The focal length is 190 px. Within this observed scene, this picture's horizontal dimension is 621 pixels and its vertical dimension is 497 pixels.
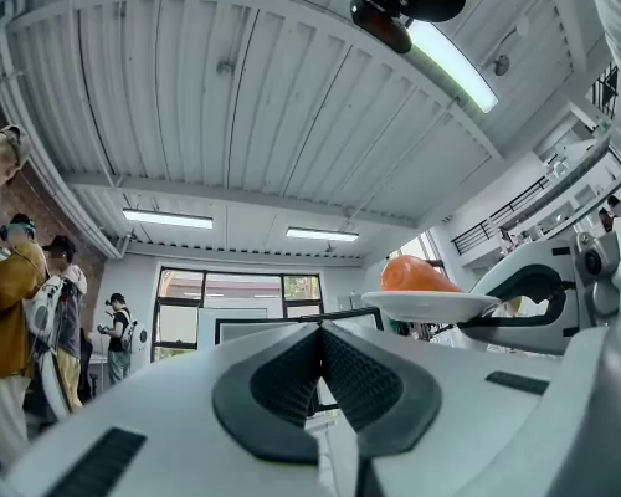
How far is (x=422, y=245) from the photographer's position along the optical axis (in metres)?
7.11

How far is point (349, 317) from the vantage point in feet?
3.06

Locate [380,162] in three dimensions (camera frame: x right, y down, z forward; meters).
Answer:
(0.880, -1.077, 2.109)

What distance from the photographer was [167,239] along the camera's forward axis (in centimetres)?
311.3

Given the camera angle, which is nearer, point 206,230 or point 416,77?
point 416,77

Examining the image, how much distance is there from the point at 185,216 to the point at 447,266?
8711mm

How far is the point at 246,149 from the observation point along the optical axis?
69.35 inches

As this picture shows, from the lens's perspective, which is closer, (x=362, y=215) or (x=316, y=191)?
(x=316, y=191)

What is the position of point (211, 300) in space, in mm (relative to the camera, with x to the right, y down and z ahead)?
(-2076, 1108, 3676)

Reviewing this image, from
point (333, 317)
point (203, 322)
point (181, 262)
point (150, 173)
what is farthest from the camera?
point (181, 262)

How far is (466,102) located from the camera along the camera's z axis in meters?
1.13

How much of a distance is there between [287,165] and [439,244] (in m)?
7.78

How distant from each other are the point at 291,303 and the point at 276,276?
722 mm

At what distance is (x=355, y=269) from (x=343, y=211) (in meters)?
2.56

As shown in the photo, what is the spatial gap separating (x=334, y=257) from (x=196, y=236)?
3.17 m

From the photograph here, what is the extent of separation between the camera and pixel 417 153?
198.0 centimetres

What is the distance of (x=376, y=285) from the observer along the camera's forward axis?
4.99 meters

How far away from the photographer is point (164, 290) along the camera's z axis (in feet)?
11.13

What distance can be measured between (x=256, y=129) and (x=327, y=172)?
97.9cm

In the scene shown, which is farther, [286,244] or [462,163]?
[286,244]

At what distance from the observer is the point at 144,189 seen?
1736 mm

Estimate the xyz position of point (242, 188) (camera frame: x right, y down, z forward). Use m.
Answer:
(-0.872, -0.763, 2.251)

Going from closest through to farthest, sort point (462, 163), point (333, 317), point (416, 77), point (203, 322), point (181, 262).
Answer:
1. point (333, 317)
2. point (416, 77)
3. point (462, 163)
4. point (203, 322)
5. point (181, 262)
